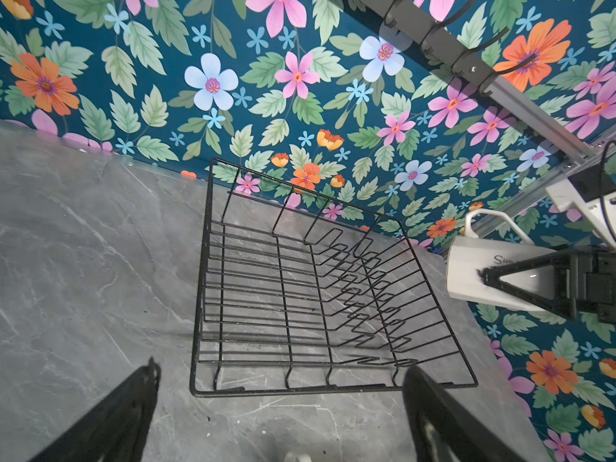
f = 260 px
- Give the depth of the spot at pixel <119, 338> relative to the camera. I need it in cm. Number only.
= 30.5
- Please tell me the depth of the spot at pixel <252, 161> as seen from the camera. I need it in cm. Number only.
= 55.9
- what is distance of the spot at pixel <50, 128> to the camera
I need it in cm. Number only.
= 42.3
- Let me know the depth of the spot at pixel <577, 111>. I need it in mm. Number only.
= 615
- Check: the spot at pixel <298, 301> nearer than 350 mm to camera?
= no
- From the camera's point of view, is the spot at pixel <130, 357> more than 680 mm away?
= no
